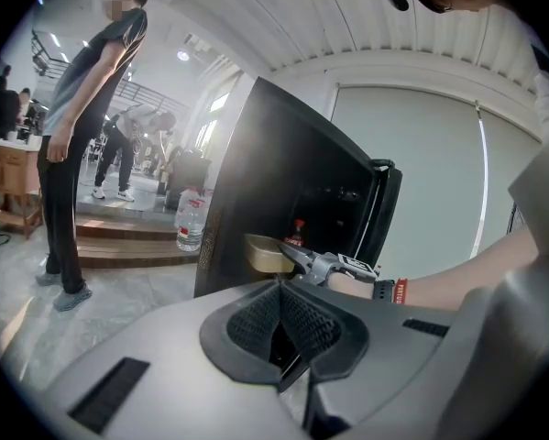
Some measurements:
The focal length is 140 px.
(1) Assess if the spot at (198, 117) is at a larger distance from the camera than the spot at (377, 184). Answer yes or no.
Solution: yes
(2) From where the camera stands, is the spot at (379, 193) or the spot at (399, 224) closer?
Solution: the spot at (379, 193)
(3) Which is the more faraway one, the spot at (186, 138) or the spot at (240, 132)?
Solution: the spot at (186, 138)
(4) From this vantage point, how far off is the spot at (377, 201)?
Solution: 12.9 inches
(5) how far the spot at (377, 184) from the spot at (186, 138)
Solution: 208.3 inches
